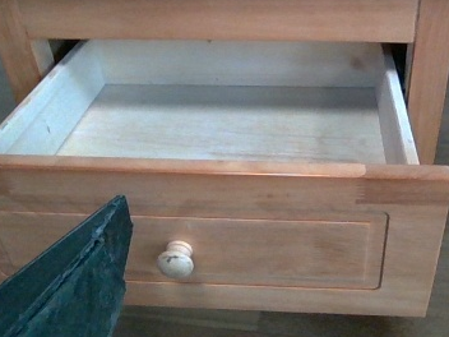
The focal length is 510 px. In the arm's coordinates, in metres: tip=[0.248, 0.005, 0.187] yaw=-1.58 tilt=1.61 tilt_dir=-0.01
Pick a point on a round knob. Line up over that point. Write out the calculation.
Round knob: pixel (176, 266)
Spot straight below the gripper: below the picture
Error right in the picture ≈ -0.093 m
Error up in the picture ≈ 0.171 m
Picture right, in the arm's axes = (cos(yaw), sin(yaw)) = (cos(-1.58), sin(-1.58)) = (-0.009, -1.000)
Picture up, in the arm's axes = (-sin(yaw), cos(yaw)) = (1.000, -0.009)
Move = error right · picture right + error up · picture up = -0.093 · (-0.009, -1.000) + 0.171 · (1.000, -0.009) = (0.172, 0.091) m
Target = tip + move = (0.248, 0.005) + (0.172, 0.091) = (0.420, 0.096) m
Distance to move = √(0.172² + 0.091²) = 0.195 m
Lined up to begin with (within 0.02 m)? 0.195 ≥ 0.02, so no
